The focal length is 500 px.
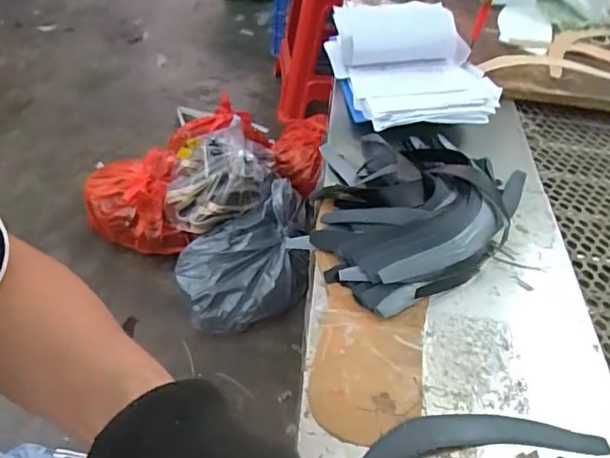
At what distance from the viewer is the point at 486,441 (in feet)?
1.135

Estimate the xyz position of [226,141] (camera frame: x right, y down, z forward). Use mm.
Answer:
(-196, -218, 1244)

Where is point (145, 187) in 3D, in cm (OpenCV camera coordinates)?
(-39.9, -10.4, 123.1)

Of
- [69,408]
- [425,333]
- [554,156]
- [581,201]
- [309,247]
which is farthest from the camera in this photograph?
[554,156]

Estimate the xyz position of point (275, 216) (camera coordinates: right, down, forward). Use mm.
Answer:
(-75, -30, 1241)

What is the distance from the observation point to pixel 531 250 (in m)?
0.482

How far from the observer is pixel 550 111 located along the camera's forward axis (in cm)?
67.6

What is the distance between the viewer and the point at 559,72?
0.697 meters

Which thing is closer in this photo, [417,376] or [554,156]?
[417,376]

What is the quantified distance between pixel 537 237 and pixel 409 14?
33.8 centimetres

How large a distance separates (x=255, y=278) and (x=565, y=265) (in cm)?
80.5

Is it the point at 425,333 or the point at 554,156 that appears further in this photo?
the point at 554,156

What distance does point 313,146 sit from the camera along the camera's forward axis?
142.0 cm

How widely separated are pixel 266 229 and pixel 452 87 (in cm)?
70.7

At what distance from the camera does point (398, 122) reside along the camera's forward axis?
0.561 m

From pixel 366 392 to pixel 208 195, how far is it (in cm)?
90.9

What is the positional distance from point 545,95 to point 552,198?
0.188 m

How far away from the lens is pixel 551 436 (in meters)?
0.352

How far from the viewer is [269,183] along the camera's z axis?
1266 millimetres

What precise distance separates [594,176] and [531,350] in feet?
1.007

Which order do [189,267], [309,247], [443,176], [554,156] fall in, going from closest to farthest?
[309,247] → [443,176] → [554,156] → [189,267]

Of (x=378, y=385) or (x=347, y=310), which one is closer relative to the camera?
(x=378, y=385)

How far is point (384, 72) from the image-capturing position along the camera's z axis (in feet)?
2.110
